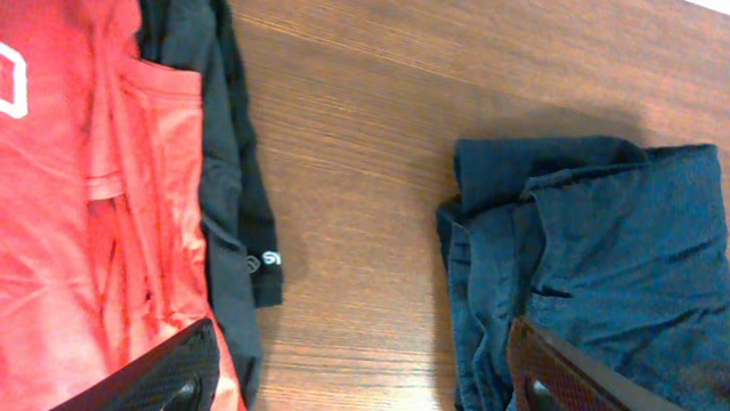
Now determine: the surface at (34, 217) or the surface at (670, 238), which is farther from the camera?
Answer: surface at (670, 238)
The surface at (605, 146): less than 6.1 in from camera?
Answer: No.
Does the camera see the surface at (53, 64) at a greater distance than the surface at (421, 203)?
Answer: No.
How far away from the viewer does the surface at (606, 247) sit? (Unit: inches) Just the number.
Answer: 11.0
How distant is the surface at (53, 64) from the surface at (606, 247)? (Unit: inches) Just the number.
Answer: 16.0
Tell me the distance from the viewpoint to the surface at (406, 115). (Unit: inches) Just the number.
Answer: 12.7
